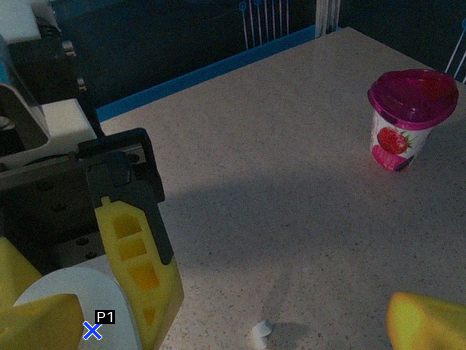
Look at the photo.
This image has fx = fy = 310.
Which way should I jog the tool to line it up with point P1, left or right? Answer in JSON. {"result": "left"}
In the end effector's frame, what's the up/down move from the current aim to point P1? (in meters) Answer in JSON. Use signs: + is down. {"down_m": 0.013}
